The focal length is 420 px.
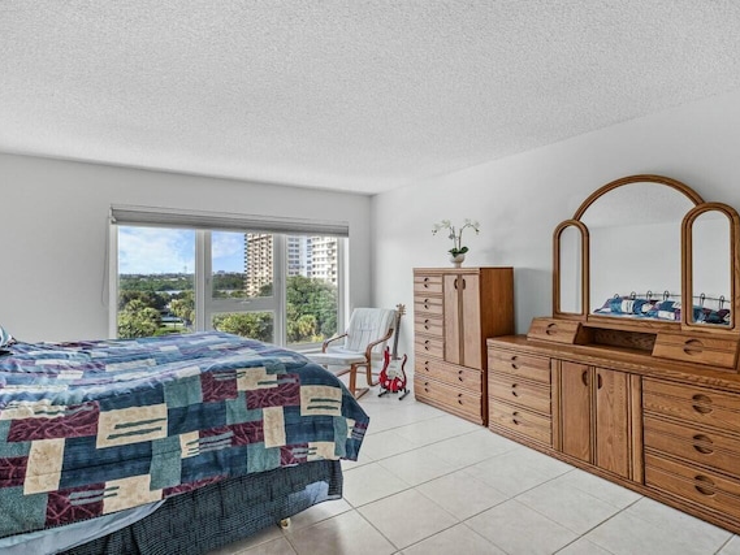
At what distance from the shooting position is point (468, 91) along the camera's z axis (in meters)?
2.44

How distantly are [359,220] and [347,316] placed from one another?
1270 millimetres

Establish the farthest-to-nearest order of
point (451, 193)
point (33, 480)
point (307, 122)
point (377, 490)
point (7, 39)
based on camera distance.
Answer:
point (451, 193), point (307, 122), point (377, 490), point (7, 39), point (33, 480)

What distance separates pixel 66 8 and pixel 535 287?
343cm

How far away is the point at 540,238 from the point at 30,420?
3.44 m

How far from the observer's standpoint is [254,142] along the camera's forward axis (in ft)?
10.9

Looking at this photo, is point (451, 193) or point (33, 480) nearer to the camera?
point (33, 480)

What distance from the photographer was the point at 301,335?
5202mm

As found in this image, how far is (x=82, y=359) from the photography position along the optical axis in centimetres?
247

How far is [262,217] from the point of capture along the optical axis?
15.6 feet

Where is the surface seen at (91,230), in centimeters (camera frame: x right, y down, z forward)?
(-258, -43, 387)

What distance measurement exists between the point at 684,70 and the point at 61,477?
3.37 meters

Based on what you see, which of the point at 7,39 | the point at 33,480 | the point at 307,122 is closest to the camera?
the point at 33,480

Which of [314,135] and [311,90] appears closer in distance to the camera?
[311,90]

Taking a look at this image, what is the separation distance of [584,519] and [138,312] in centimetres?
412

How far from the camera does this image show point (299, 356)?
2310mm

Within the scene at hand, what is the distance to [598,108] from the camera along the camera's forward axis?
2696mm

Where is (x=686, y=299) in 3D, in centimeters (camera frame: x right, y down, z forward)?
(194, 13, 256)

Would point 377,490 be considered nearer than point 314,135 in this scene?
Yes

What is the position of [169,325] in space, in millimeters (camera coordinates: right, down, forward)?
(-2106, 505, 4391)

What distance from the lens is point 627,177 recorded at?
290cm

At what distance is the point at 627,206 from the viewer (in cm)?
291

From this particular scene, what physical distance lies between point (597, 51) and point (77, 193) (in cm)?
419
